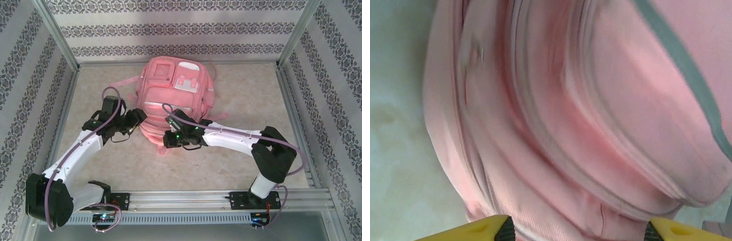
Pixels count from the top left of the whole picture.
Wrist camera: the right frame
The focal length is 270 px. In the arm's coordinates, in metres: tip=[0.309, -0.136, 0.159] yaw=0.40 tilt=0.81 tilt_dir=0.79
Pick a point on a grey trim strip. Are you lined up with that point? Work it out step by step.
Grey trim strip: pixel (671, 53)
Where the gripper would land if lowered straight down: (485, 177)
Error right in the image ≈ 0.094 m
Error up in the image ≈ 0.068 m
Image right, in the arm's axes = (cos(yaw), sin(yaw)) = (cos(0.40), sin(0.40)) = (0.921, 0.389)
Image up, in the arm's axes = (-sin(yaw), cos(yaw)) = (-0.389, 0.921)
Move = error right × image right + error up × image up = 0.094 × (0.921, 0.389) + 0.068 × (-0.389, 0.921) = (0.060, 0.099) m
Goal = tip + move = (0.309, -0.136) + (0.060, 0.099) = (0.369, -0.037) m
Length of the move = √(0.060² + 0.099²) = 0.116 m
Lined up (within 0.02 m)? 0.116 ≥ 0.02, so no
